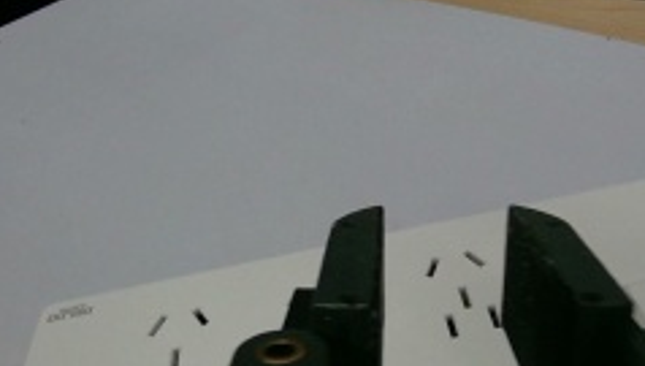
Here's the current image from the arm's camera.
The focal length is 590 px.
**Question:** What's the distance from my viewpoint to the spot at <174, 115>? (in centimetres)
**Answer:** 33.3 cm

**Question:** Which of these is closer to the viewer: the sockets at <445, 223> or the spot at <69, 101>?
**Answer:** the sockets at <445, 223>

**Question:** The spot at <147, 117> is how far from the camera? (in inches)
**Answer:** 13.2 in

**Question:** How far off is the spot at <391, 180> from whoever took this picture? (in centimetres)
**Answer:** 25.5 cm

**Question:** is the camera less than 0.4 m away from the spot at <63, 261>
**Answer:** yes

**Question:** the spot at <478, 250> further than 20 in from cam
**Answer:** no

